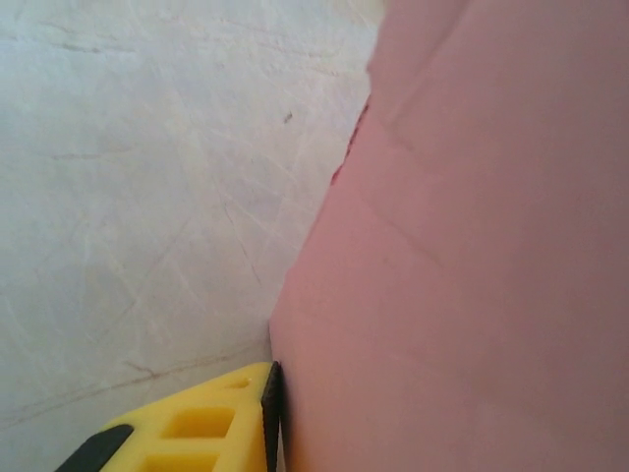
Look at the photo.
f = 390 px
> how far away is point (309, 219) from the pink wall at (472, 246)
6.8 cm.
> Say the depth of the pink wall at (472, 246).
5.4 cm.
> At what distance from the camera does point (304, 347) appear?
9.0 cm.
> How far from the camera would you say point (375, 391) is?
6.7 cm.
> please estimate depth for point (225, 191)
10.5 cm.
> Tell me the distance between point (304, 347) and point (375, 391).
2.6 cm.
